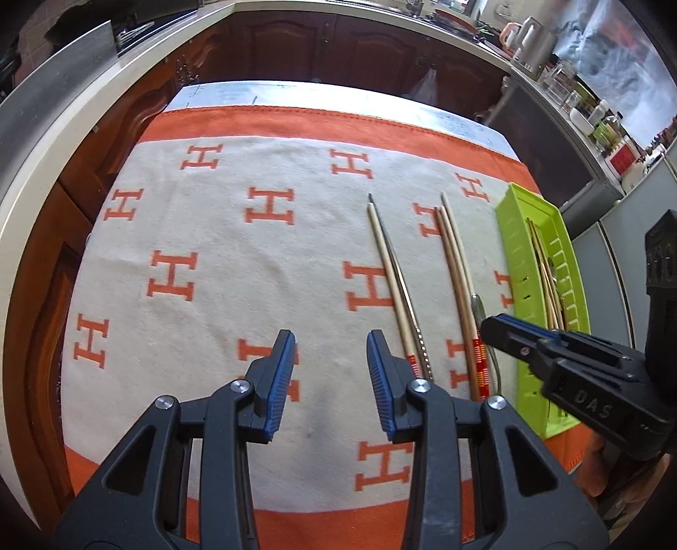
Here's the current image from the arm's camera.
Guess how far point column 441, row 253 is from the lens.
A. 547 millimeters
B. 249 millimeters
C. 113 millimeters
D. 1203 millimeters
B.
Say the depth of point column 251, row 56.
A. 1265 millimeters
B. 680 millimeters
B.
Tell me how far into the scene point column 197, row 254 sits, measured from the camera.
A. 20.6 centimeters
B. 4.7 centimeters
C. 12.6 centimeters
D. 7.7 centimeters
A.
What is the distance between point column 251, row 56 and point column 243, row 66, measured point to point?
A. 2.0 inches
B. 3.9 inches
A.
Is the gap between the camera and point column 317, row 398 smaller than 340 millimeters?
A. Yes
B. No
A.
